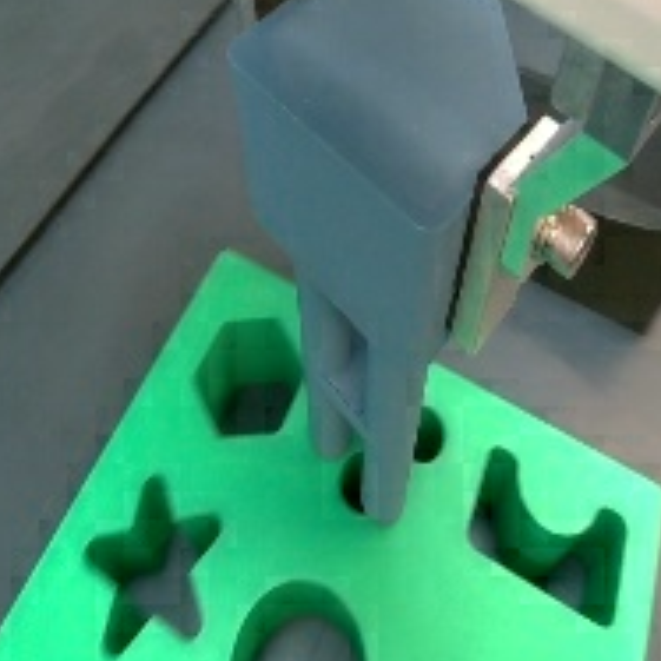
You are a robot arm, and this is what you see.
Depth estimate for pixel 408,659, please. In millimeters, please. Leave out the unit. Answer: 210
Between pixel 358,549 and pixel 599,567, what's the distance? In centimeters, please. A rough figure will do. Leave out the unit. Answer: 11
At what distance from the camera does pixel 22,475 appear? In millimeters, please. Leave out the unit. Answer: 296
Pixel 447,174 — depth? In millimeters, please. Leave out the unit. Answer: 120
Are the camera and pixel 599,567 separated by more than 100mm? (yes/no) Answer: yes
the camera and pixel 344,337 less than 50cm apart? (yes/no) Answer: yes
